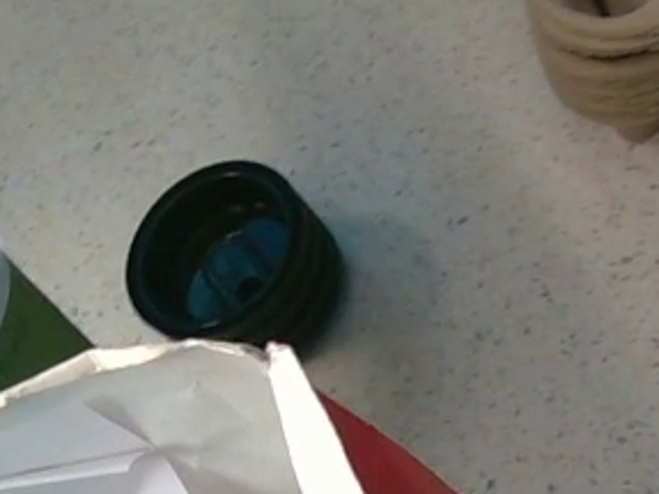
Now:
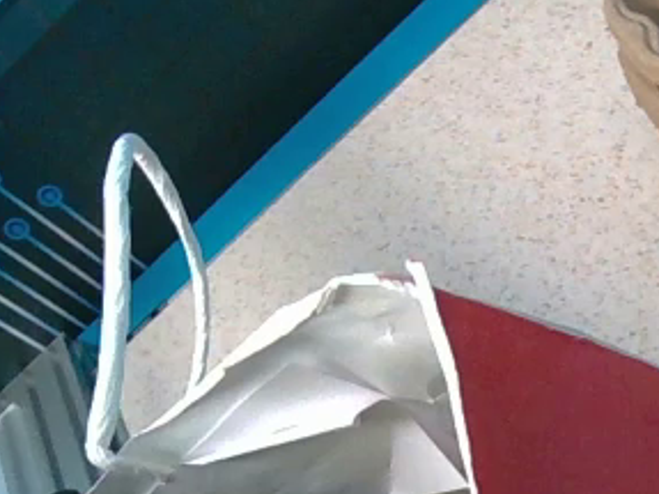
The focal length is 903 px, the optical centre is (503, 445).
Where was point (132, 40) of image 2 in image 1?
out of view
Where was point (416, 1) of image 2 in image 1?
out of view
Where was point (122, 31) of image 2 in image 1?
out of view
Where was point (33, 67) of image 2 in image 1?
out of view
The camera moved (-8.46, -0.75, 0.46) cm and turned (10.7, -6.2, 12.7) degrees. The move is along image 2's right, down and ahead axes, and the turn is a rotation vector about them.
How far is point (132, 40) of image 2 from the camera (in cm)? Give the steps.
Same point in image 1: out of view, so can't triangulate
Depth by eye ~ 64.7 cm
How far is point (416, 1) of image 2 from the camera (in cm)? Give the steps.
Same point in image 1: out of view, so can't triangulate
Depth by eye ~ 73.6 cm
